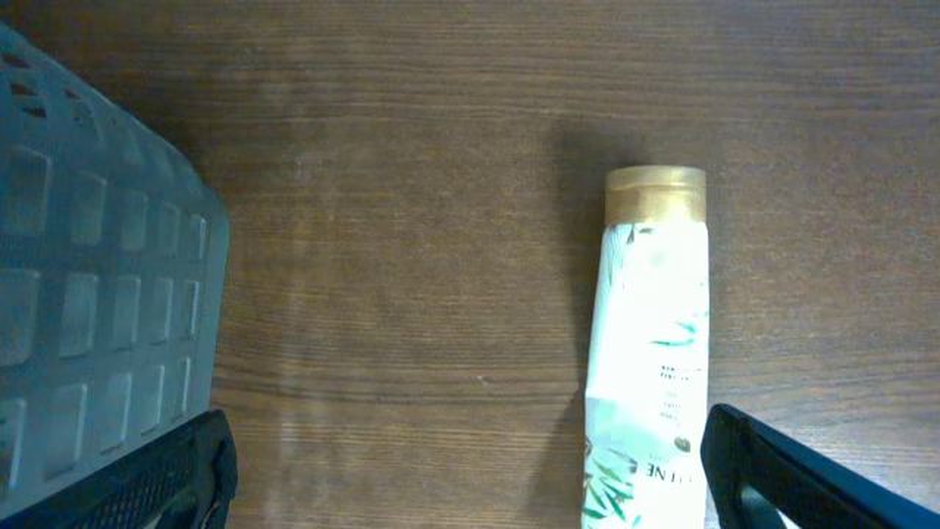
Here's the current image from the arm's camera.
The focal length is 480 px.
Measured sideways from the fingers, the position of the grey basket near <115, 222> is 12.7 centimetres to the left.
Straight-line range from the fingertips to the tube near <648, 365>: 17.0 centimetres.
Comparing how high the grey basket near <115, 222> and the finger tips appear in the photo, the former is higher.
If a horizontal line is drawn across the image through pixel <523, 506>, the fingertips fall above it.
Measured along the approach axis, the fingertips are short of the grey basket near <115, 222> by 8.8 centimetres.
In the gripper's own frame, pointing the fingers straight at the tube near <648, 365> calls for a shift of 8.9 centimetres to the right and 7.7 centimetres down.
